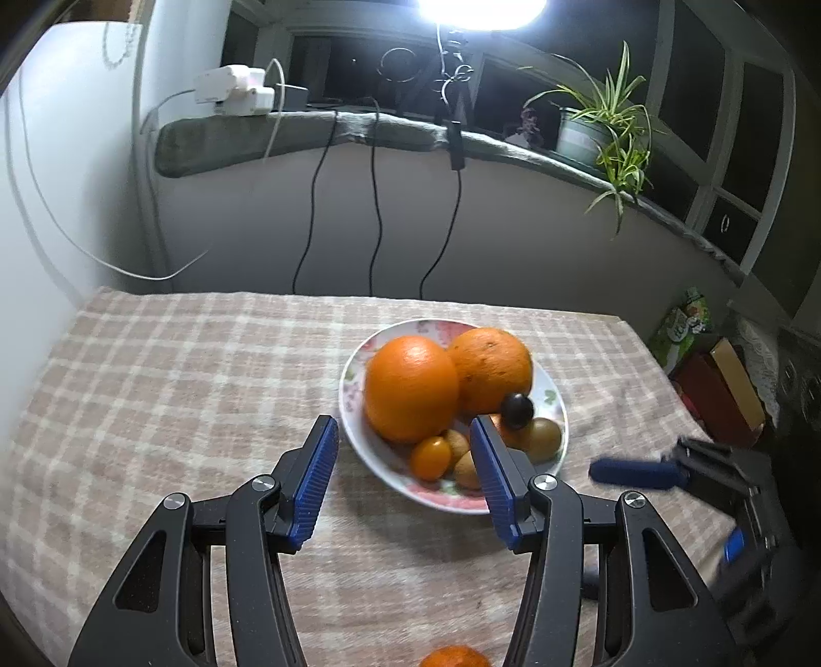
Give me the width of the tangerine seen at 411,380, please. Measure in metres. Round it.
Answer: approximately 0.06 m
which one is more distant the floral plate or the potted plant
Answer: the potted plant
